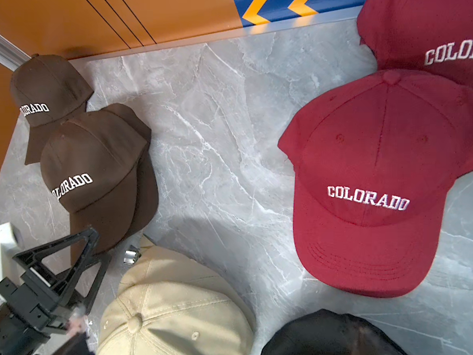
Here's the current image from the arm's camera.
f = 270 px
Input: Would a small leftward step of the gripper, as seen by the wrist camera, shrink its side-to-side gap to the brown cap seen at [94, 163]?
Output: Yes.
Input: Which direction, right or left, would a camera pan that heads away from the brown cap seen at [94, 163]?
Output: Right.
Input: If they were exactly equal in size, which would fill less of the frame: the beige cap seen at [178, 321] or the brown cap seen at [94, 163]?
Output: The brown cap.
Input: If the camera focused exactly on the brown cap seen at [94, 163], would the beige cap seen at [178, 321] be blurred because it lies in front of the focus or behind the focus?
Output: In front of the focus.
